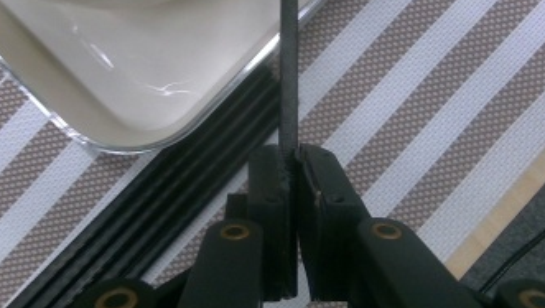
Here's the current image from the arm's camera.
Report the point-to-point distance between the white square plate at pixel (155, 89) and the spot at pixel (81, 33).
35 millimeters.

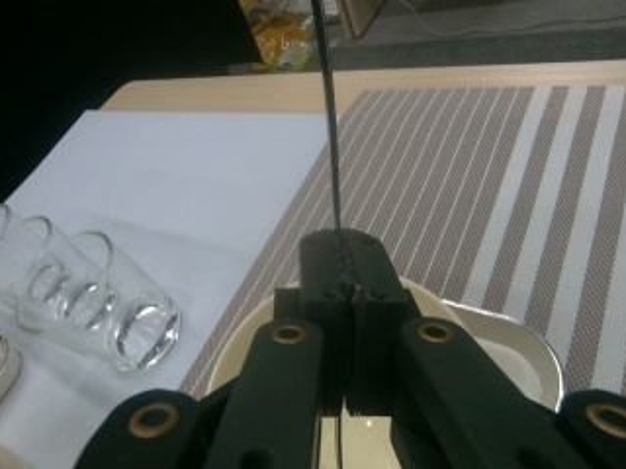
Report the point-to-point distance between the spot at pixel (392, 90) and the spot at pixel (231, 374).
298 millimeters.

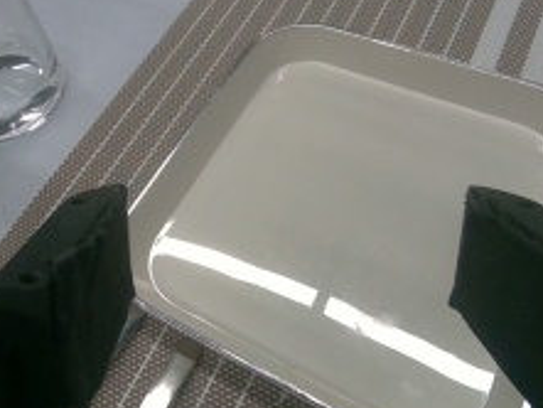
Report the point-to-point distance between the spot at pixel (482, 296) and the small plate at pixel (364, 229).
118 millimeters.

